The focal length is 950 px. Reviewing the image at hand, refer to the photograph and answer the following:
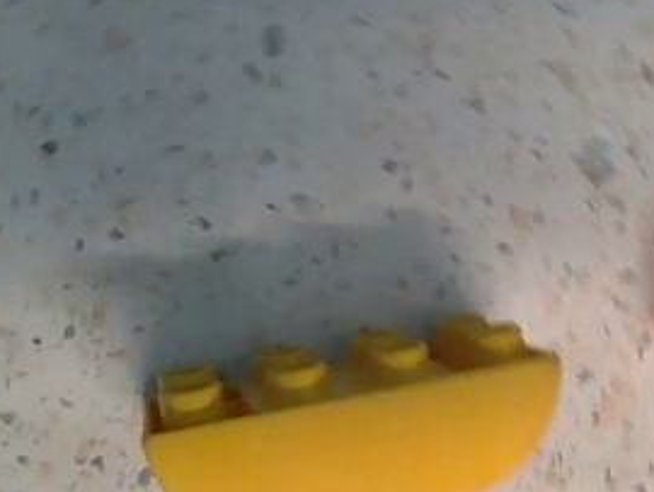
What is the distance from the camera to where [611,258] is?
177mm

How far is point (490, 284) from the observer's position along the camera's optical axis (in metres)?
0.17

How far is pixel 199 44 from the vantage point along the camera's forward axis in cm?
16.3

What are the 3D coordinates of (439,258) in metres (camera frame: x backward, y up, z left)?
(-0.171, -0.002, -0.021)

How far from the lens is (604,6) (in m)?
0.18

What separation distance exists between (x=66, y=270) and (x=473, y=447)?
0.07 meters

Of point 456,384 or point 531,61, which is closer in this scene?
point 456,384

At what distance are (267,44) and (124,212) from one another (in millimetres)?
37

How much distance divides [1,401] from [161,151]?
49mm

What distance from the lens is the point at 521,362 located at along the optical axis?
0.14 metres

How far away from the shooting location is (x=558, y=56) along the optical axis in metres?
0.17

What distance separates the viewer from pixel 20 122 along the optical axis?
0.16m

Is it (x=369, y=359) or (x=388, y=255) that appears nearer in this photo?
(x=369, y=359)

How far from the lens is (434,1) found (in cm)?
17.0

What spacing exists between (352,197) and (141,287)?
0.04 meters

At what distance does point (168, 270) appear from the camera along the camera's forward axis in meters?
0.16

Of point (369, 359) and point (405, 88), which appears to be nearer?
point (369, 359)

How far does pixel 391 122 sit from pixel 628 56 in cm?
4.8

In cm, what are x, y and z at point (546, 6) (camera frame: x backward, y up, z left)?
(-17.4, 4.4, -4.1)

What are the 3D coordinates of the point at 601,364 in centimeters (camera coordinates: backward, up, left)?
(-17.8, -2.3, -5.3)

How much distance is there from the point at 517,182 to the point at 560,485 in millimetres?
59
